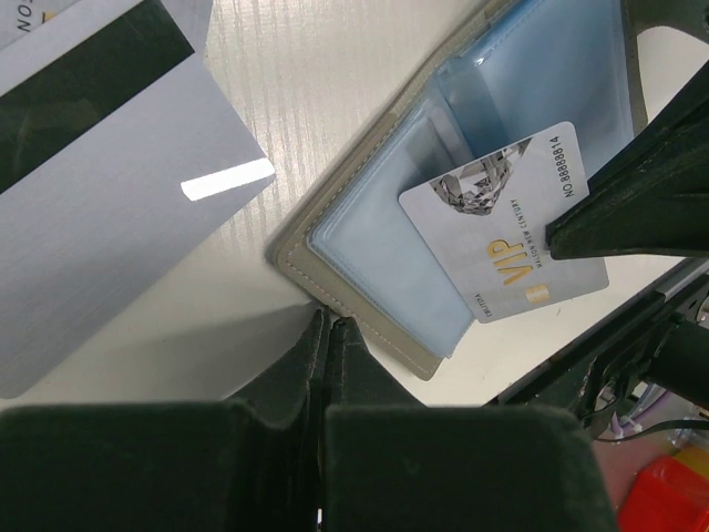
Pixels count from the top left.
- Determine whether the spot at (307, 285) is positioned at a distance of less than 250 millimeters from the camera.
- yes
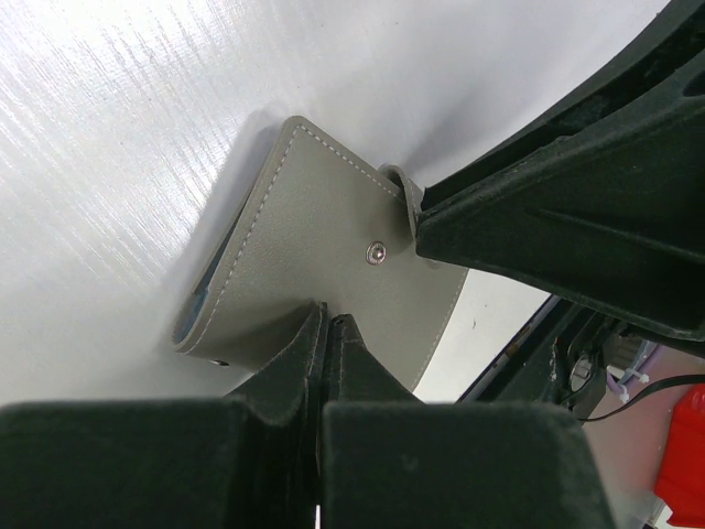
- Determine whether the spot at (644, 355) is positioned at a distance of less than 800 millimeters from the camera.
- yes
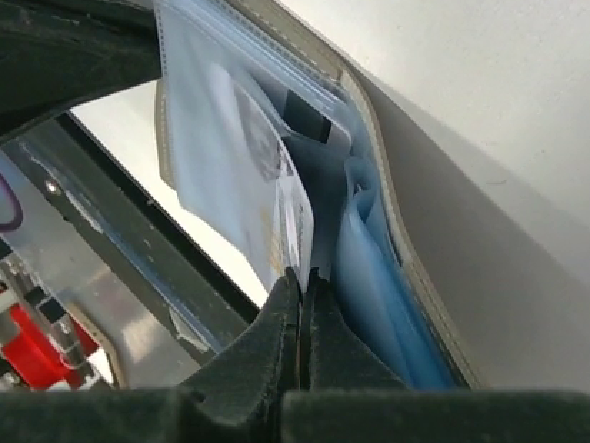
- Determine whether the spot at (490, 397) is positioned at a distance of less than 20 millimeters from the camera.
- no
